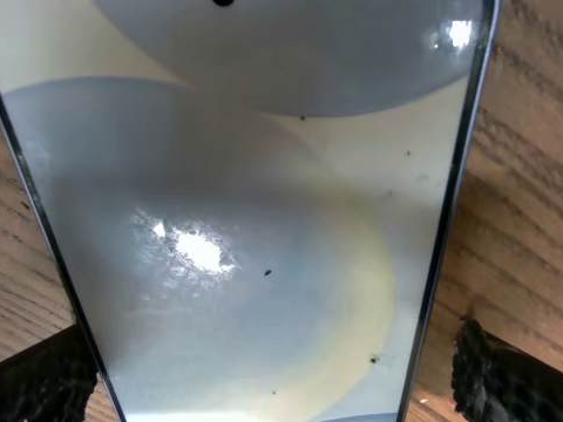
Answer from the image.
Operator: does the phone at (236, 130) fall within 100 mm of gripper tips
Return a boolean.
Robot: True
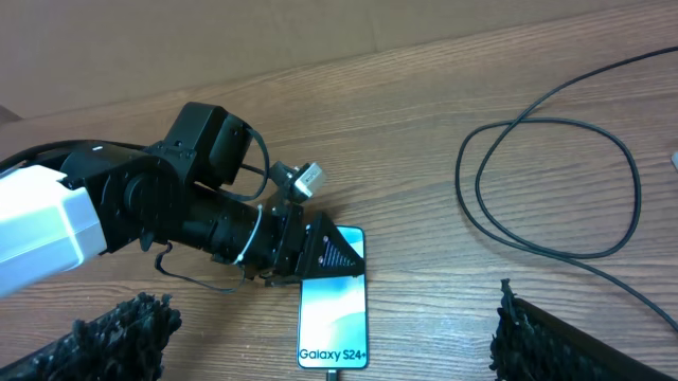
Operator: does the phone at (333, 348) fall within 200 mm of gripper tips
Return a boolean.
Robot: False
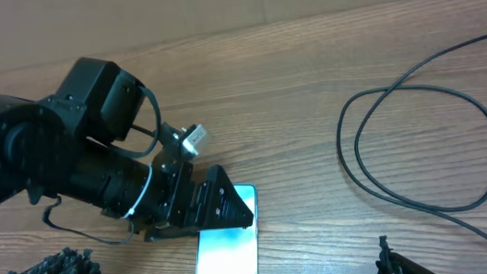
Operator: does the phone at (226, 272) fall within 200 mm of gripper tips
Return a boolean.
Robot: False
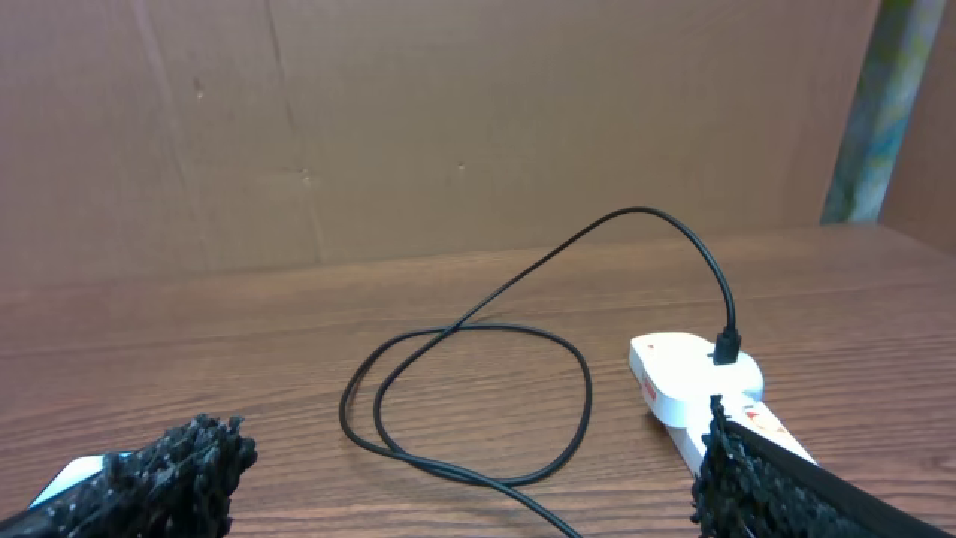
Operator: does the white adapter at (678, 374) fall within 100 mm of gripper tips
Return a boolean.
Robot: False
